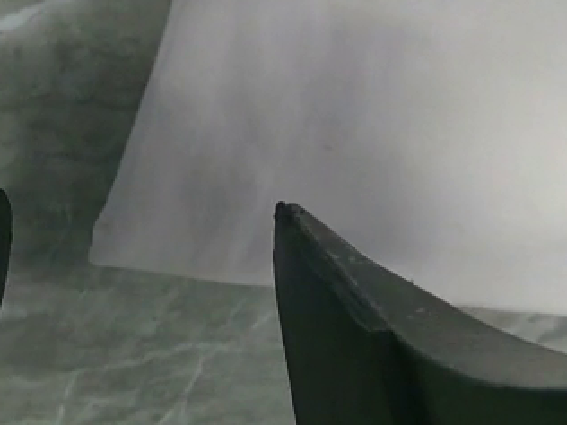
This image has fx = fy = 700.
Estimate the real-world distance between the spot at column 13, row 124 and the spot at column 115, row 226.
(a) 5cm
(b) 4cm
(b) 4cm
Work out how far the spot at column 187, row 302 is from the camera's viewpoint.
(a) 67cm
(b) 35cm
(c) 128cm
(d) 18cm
(d) 18cm
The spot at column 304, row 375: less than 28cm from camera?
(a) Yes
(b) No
(a) Yes
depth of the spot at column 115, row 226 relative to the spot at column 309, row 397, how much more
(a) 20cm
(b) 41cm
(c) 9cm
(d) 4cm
(d) 4cm
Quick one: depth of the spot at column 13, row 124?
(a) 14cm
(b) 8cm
(a) 14cm
